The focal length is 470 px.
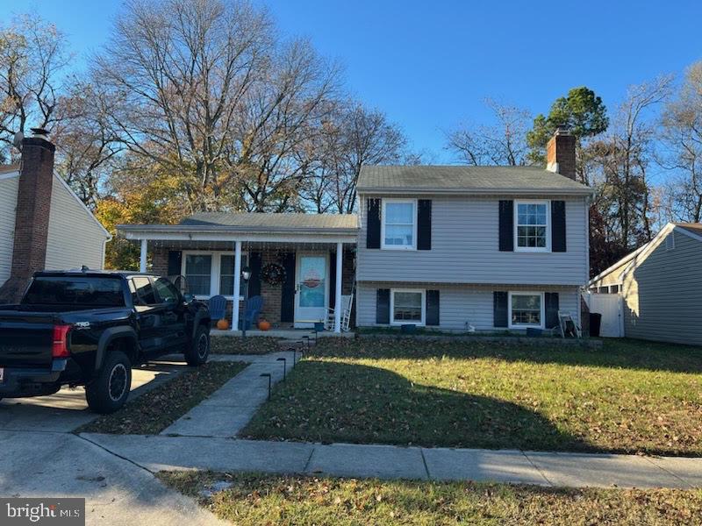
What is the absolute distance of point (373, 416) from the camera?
236 inches

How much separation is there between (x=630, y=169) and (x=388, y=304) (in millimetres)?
23289

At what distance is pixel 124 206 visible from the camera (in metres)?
25.2

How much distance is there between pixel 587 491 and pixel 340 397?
3.53 metres

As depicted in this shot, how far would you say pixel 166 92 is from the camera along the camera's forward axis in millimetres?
25625

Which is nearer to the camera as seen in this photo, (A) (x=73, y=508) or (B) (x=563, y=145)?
(A) (x=73, y=508)

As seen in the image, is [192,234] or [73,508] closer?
[73,508]

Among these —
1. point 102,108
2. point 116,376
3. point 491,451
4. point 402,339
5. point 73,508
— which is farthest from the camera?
point 102,108

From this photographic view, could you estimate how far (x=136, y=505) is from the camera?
368 cm

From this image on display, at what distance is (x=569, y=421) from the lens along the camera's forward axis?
600 centimetres

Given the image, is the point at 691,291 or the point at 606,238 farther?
the point at 606,238

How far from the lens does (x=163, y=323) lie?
756 centimetres

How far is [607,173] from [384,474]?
30445 mm

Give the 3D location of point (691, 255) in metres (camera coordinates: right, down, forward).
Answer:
(11.19, -0.24, 15.56)

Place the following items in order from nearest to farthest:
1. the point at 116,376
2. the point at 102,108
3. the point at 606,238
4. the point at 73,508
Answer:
the point at 73,508
the point at 116,376
the point at 102,108
the point at 606,238

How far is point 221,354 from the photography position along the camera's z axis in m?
10.5

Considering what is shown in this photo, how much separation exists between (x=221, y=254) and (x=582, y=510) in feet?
42.9

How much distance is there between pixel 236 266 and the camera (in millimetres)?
13359

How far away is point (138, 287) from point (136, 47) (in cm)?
2301

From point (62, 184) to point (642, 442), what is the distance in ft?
59.2

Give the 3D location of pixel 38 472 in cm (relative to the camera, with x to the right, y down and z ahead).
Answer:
(-279, 187, 422)

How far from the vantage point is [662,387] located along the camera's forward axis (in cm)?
812

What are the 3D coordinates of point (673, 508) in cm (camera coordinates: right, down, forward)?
(256, 195, 376)
